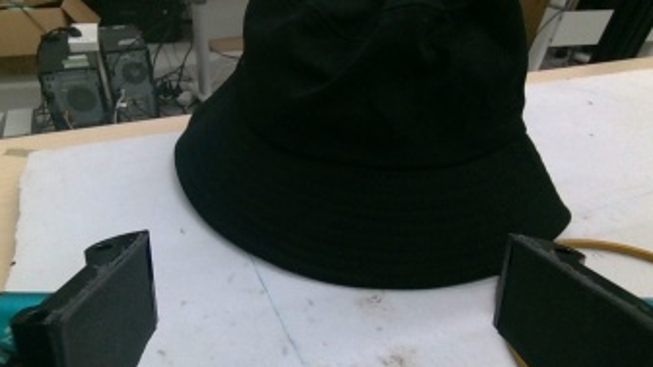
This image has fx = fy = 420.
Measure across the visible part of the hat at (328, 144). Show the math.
Physical size ~ 24.3 cm
Edge pixels: (177, 144), (533, 144)
Apparent size = 533 - 177 = 356 px
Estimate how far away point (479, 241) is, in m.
0.25
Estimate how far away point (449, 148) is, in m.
0.24
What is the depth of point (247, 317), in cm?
21.4
